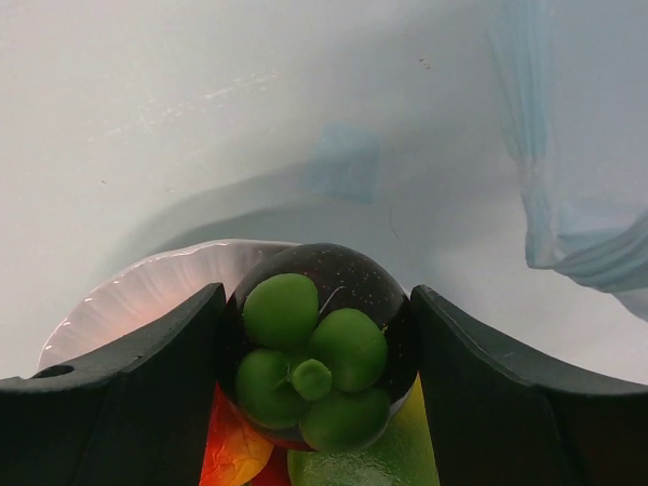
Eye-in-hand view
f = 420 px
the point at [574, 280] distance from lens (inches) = 9
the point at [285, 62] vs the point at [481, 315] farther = point at [481, 315]
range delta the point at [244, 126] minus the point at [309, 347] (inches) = 3
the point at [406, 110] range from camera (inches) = 7
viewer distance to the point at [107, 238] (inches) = 8
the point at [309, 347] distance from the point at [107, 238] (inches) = 5
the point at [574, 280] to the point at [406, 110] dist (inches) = 5
